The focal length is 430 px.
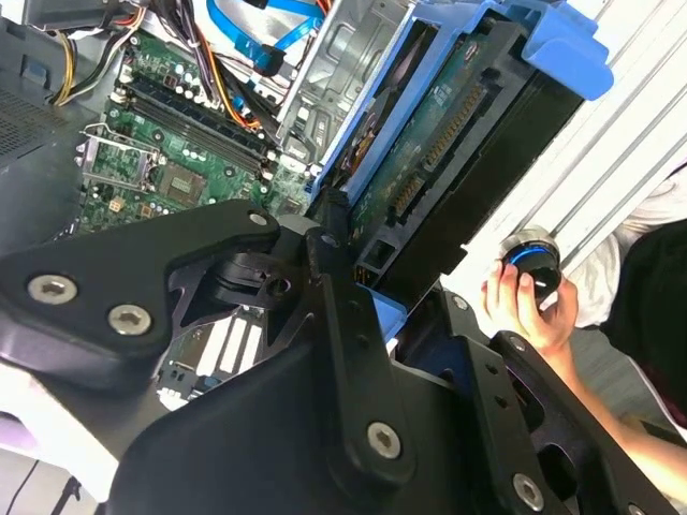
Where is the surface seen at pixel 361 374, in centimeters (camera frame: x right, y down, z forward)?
(0.3, 2.0, 7.3)

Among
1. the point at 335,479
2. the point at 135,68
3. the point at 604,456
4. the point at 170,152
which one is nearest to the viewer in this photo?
the point at 335,479

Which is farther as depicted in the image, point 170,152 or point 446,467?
point 170,152

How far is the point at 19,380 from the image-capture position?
61mm

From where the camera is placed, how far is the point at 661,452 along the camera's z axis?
2.157 ft

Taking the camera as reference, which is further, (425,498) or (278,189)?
(278,189)

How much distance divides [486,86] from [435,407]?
7.1cm

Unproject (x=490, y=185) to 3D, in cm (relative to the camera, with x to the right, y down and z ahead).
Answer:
(3.6, -1.7, 10.4)

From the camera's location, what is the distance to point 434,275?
0.12 m

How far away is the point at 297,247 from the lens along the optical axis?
117 mm

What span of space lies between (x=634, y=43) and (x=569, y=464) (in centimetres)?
43.2

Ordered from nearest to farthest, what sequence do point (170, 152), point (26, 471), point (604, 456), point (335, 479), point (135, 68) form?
point (335, 479)
point (604, 456)
point (135, 68)
point (170, 152)
point (26, 471)

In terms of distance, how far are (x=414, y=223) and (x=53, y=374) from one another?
8.3 centimetres

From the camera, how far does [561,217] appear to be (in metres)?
0.47

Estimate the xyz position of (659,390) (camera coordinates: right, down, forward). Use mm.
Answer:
(637, 270, 843)

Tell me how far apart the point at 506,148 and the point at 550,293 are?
0.42 meters

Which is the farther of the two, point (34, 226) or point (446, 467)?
point (34, 226)

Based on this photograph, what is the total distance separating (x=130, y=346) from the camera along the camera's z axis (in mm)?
62

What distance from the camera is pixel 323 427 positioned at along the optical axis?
6.7cm

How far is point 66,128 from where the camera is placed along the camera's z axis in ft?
1.21

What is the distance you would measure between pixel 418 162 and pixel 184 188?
383 millimetres

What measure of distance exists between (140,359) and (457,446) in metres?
0.06

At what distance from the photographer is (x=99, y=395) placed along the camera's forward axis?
0.06 m
